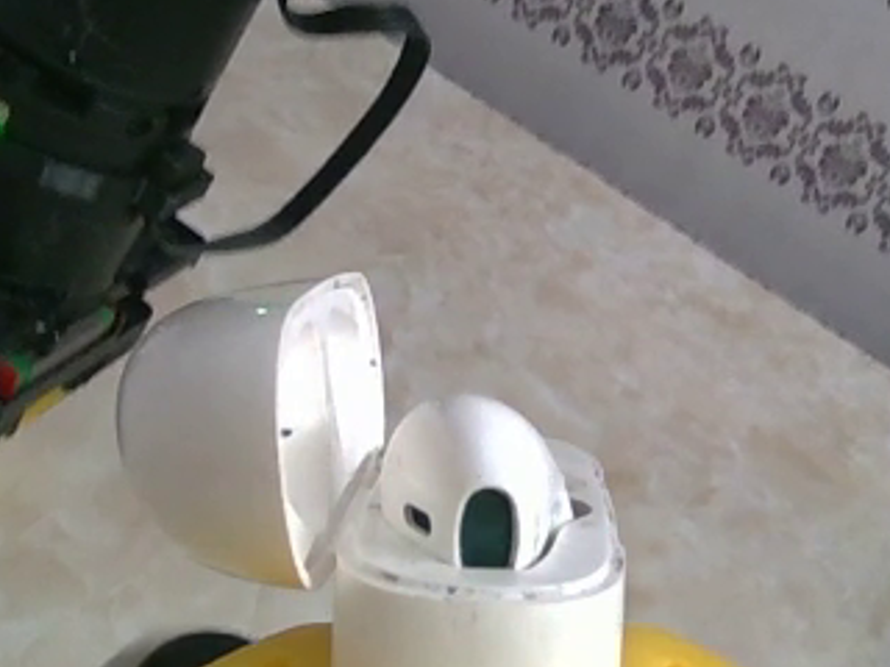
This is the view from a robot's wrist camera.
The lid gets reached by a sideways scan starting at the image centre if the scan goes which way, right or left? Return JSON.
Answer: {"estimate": "left"}
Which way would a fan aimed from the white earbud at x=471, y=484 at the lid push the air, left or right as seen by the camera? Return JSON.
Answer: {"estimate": "left"}
